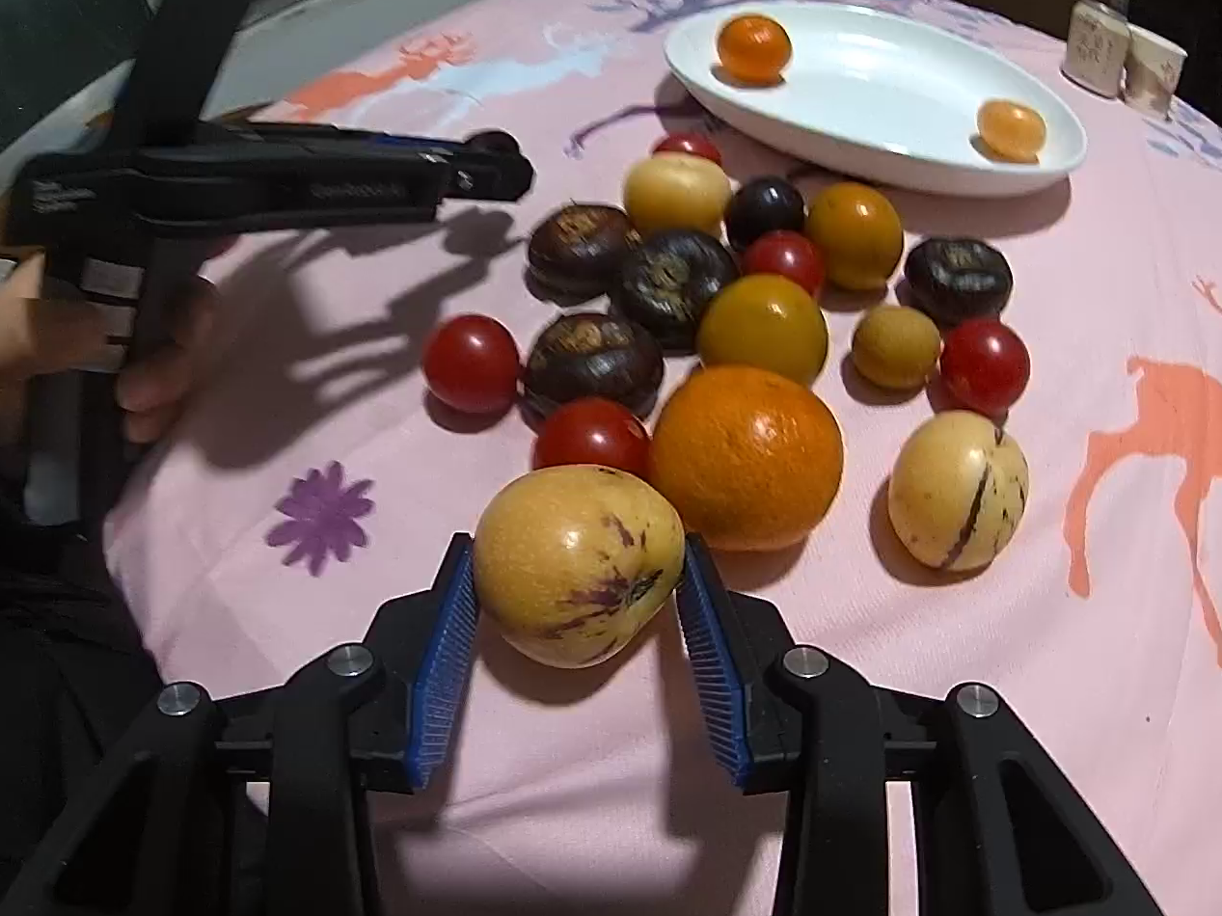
For a two-finger grasp, how wide is the red fruit @ (472, 363) in inches?
Answer: 1 inch
Could you tell me whether the pale split fruit @ (579, 550) would fit into a gap 2.7 inches wide? Return a boolean.
Answer: true
How far is it from the white plate @ (879, 96) over to the red fruit @ (472, 363) in inches?
Answer: 12 inches
Estimate how far from the lens the red fruit @ (472, 363) is. Report lengths in inches.
Answer: 7 inches
What is the depth value of the white plate @ (879, 96) in inches?
Answer: 12 inches
How far away does the pale split fruit @ (579, 550) sit from the point where this was shot in inches?
Answer: 4 inches
